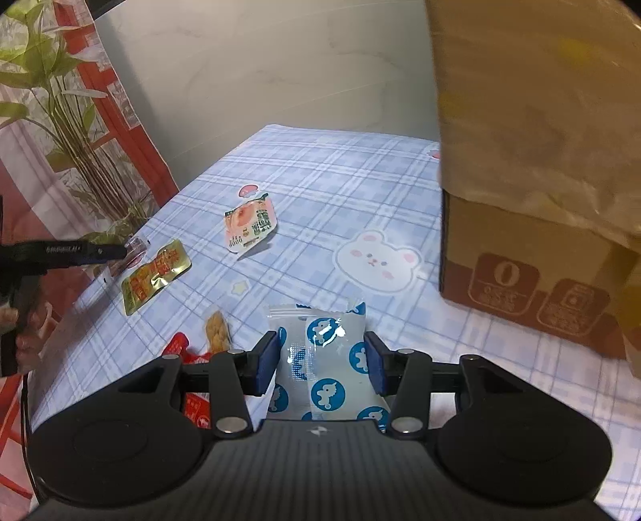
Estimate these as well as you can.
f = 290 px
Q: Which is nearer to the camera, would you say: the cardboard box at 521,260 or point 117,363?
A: the cardboard box at 521,260
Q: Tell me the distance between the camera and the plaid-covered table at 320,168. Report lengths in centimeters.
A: about 33.4 centimeters
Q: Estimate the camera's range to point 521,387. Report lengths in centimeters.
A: about 6.3 centimeters
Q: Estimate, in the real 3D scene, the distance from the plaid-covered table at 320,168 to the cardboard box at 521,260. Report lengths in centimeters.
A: about 25.5 centimeters
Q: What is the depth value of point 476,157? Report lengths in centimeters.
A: about 10.3 centimeters
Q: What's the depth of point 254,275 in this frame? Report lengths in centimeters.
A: about 24.4 centimeters
